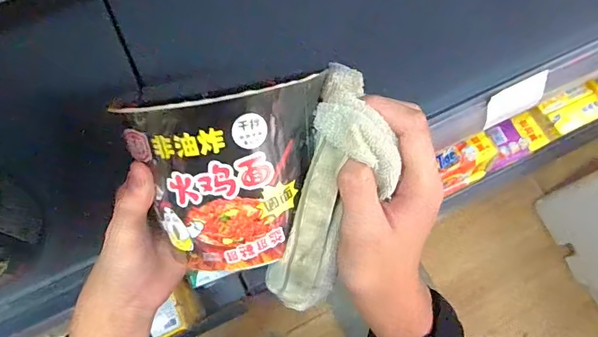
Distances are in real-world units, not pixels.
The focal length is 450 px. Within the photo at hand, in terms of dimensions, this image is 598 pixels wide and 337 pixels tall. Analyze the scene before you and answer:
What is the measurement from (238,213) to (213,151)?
38mm

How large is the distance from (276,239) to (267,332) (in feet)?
2.038

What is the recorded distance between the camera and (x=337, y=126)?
24.3cm

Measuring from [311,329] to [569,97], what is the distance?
1.957 ft

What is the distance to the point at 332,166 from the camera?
0.250 meters

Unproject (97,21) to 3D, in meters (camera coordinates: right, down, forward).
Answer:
(-0.203, -0.147, 0.450)

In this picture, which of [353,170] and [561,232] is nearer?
[353,170]

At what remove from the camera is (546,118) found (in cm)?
73.1

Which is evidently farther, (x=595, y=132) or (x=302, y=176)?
(x=595, y=132)

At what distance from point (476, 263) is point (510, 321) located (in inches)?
4.80

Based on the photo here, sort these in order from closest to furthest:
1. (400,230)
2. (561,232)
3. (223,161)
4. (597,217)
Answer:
1. (223,161)
2. (400,230)
3. (597,217)
4. (561,232)

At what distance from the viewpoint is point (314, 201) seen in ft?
0.834

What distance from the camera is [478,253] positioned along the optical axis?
0.855 m

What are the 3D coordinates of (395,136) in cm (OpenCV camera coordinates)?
(5.5, -1.8, 25.6)

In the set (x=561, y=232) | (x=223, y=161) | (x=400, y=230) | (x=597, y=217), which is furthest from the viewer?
(x=561, y=232)

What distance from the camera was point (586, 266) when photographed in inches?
33.11

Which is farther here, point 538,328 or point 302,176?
point 538,328

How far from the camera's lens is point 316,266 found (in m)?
0.266

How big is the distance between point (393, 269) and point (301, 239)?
5.7 cm

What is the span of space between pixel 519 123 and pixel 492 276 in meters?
0.306

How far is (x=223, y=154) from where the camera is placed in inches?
9.06

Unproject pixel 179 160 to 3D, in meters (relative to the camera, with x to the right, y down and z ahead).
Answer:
(-0.062, -0.004, 0.233)

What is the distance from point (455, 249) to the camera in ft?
2.764
